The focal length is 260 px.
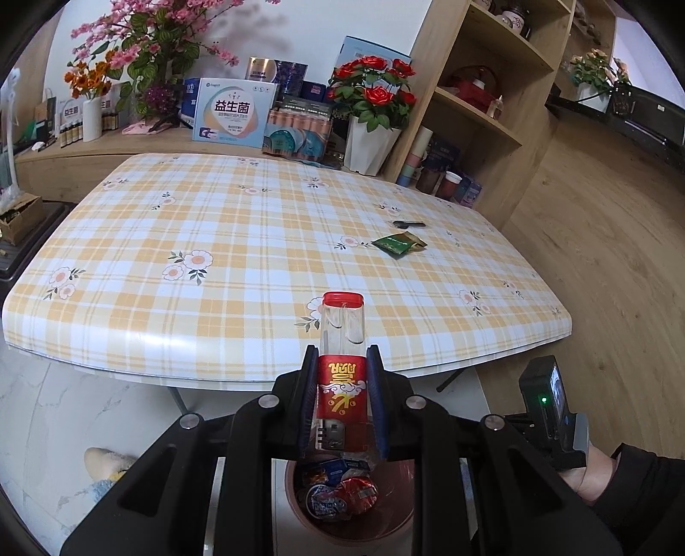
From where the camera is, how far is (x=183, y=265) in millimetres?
285

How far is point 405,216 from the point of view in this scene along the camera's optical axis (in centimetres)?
59.5

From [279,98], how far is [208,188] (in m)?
0.58

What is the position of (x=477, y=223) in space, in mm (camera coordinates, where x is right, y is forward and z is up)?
(465, 794, 207)

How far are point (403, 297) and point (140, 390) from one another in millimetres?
722

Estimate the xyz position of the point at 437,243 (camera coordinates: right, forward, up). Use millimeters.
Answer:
(210, 541, 87)

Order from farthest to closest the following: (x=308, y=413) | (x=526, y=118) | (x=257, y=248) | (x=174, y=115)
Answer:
(x=174, y=115) → (x=526, y=118) → (x=257, y=248) → (x=308, y=413)

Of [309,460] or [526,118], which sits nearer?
[309,460]

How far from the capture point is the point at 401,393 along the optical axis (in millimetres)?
86

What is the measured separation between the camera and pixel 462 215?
2.576ft

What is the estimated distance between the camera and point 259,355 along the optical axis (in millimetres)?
243

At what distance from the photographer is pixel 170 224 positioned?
33.0 cm

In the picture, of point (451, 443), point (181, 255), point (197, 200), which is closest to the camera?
point (451, 443)

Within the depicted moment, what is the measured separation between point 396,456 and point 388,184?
79.2cm

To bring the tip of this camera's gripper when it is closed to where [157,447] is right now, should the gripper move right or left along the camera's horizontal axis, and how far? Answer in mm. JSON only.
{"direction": "left", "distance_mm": 53}

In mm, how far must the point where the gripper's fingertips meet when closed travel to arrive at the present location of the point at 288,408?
54

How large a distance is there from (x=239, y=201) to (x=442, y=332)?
1.296ft

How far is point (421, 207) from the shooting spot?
2.275 ft

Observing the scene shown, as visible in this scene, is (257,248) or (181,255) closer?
(181,255)

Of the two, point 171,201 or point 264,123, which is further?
point 264,123

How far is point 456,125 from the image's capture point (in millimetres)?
948

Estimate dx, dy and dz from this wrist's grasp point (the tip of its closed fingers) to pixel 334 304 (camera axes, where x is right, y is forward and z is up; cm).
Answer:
(-0.3, 0.9, 2.4)

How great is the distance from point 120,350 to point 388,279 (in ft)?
1.19

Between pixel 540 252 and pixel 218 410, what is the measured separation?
1.16 m

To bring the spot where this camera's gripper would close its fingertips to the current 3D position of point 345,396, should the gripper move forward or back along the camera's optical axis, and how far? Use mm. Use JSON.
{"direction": "back", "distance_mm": 21}

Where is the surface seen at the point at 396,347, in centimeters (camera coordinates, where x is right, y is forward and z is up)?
(6.6, 30.2, -7.4)

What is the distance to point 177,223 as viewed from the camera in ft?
1.10
